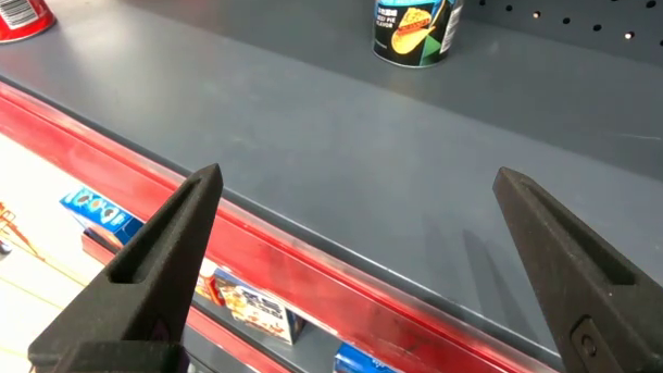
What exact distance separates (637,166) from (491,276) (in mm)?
133

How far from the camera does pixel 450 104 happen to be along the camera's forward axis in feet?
0.823

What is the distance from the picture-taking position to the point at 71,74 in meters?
0.275

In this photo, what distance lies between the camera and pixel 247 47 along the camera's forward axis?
0.299 meters

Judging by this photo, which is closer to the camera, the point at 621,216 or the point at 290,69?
the point at 621,216

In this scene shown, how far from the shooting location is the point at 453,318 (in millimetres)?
153

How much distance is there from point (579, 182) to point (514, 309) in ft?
0.326

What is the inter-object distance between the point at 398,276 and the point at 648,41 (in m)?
0.321

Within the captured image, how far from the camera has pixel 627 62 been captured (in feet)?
0.947

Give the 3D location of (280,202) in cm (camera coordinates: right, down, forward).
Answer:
(-2.8, 0.9, 19.6)

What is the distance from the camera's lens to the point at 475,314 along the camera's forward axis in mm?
154

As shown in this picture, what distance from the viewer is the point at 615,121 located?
0.241 metres

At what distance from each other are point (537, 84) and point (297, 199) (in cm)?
20.8

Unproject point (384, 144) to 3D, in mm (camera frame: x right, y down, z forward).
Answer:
(33, -27, 225)

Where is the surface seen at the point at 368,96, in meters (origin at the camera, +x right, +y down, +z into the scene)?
(0.027, -0.065, 0.257)

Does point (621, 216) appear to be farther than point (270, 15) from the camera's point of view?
No

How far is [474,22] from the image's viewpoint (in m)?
0.339

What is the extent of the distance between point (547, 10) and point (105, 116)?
0.383 meters

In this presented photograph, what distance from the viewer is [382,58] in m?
0.293

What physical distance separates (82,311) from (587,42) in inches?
16.28
